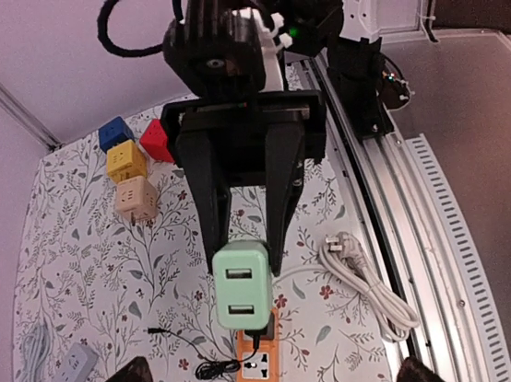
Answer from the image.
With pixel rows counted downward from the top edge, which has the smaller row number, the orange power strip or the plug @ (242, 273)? the plug
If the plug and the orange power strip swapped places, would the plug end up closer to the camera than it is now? no
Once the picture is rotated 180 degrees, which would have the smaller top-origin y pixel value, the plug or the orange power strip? the orange power strip
